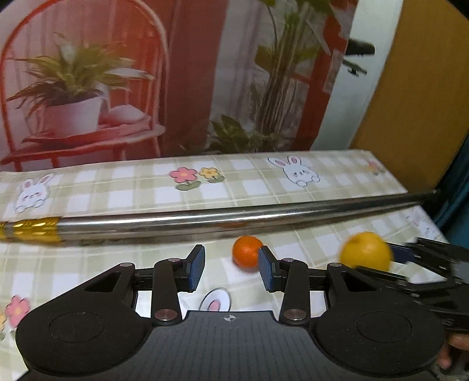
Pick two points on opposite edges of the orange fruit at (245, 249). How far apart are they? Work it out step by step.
Real size ≈ 3.5 cm
Endpoints: (241, 267), (250, 235)
Apparent size = √((250 − 241)² + (267 − 235)²) = 33 px
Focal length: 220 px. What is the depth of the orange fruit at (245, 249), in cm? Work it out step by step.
Distance = focal length × real size ÷ apparent size = 220 × 3.5 ÷ 33 = 23.3 cm
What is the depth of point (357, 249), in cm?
17.2
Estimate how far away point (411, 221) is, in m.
0.340
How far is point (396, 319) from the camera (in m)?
0.045
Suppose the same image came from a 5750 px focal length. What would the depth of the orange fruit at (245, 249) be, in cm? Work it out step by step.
Distance = focal length × real size ÷ apparent size = 5750 × 3.5 ÷ 33 = 609.8 cm
